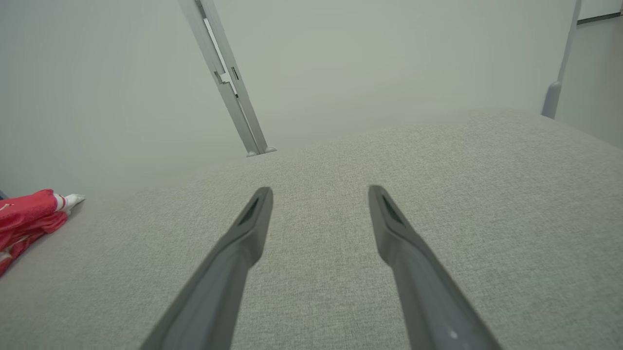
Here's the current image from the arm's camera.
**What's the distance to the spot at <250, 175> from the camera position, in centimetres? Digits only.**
39.0

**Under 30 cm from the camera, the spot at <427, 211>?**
Yes

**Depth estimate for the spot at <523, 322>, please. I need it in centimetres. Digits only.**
14.9

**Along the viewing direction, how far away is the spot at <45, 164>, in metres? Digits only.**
0.809

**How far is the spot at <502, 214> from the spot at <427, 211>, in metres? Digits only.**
0.065

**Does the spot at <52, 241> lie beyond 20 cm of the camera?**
Yes

